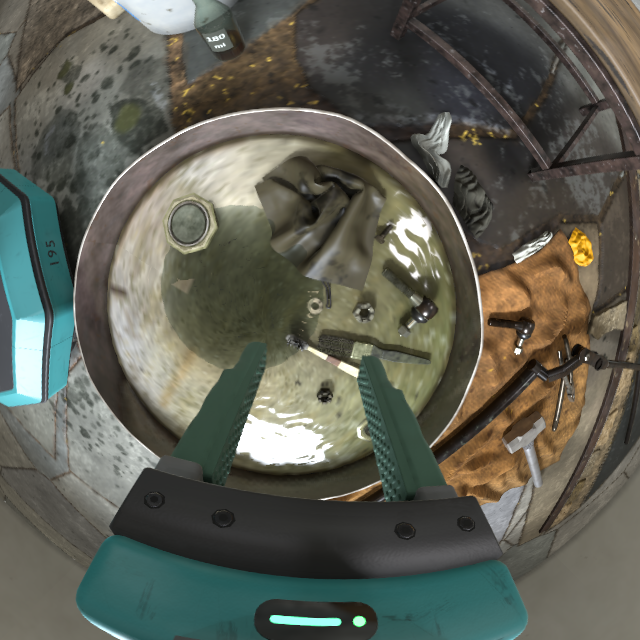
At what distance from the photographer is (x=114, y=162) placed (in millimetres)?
346

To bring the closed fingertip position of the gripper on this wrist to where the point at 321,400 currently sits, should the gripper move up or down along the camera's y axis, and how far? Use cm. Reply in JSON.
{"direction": "down", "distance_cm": 9.7}

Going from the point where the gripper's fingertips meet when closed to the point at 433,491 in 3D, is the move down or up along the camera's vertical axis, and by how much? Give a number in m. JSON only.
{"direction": "down", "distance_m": 0.024}

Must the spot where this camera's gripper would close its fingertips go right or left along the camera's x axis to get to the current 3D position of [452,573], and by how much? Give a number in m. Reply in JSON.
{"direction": "right", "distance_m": 0.029}

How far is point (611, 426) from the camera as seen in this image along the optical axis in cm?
51.6

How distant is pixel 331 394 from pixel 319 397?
0.75 inches

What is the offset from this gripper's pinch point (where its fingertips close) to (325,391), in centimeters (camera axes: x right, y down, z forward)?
(1.2, 8.2, 25.8)

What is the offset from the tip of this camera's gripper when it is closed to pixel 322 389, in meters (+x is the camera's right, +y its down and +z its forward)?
(0.008, 0.080, 0.263)

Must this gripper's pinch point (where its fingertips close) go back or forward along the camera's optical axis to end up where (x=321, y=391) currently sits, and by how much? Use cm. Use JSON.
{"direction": "forward", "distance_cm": 26.0}

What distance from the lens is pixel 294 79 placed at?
32.3 centimetres

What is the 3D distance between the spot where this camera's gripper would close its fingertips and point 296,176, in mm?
261

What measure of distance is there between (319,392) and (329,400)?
0.019 meters

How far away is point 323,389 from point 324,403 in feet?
0.071

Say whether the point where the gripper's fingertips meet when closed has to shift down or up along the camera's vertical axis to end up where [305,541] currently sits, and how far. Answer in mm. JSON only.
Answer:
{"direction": "down", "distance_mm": 17}

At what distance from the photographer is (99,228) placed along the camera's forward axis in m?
0.320

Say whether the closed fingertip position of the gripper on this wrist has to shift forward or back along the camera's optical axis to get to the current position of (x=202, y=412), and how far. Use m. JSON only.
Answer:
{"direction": "back", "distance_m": 0.074}

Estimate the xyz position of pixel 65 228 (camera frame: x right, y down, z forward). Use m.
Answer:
(-0.470, -0.169, 0.373)

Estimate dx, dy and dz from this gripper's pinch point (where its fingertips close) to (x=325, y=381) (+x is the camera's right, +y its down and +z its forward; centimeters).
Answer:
(1.2, 6.8, 26.6)

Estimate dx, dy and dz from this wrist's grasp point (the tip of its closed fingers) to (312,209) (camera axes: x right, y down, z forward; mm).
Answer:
(-5, -162, 180)

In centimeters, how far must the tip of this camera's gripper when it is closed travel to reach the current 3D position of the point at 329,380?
27.4
